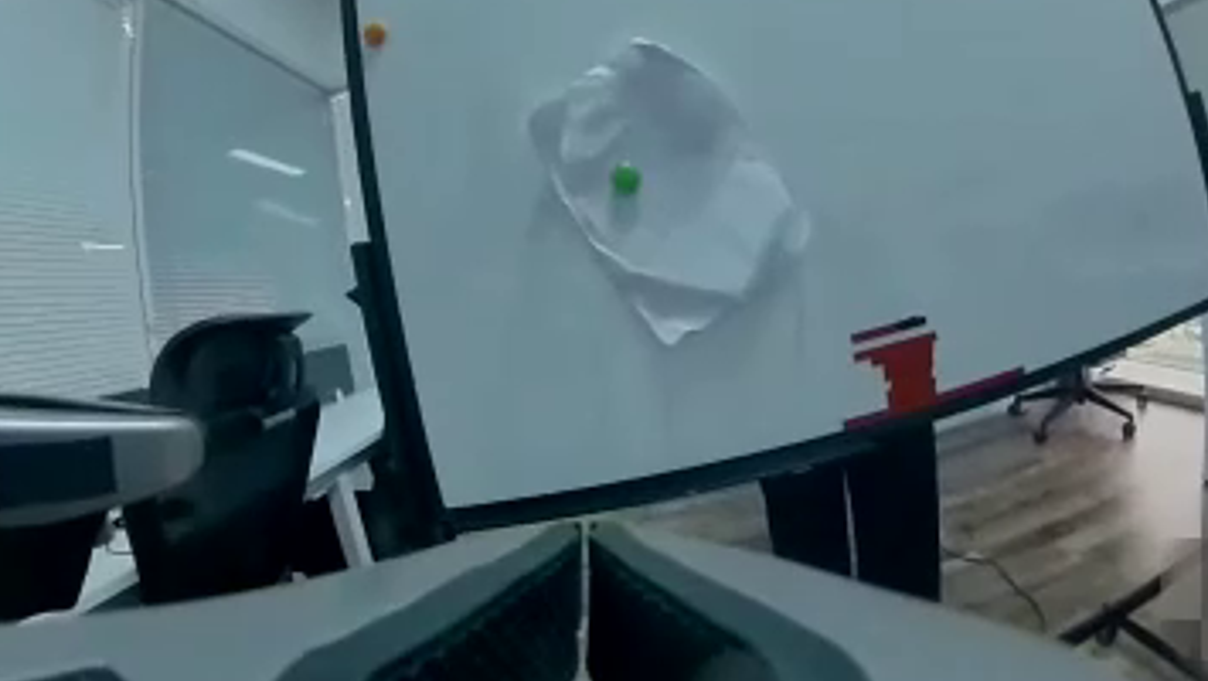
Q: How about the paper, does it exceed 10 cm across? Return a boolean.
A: true
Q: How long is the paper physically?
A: 29.3 cm
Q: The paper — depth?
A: 52.0 cm
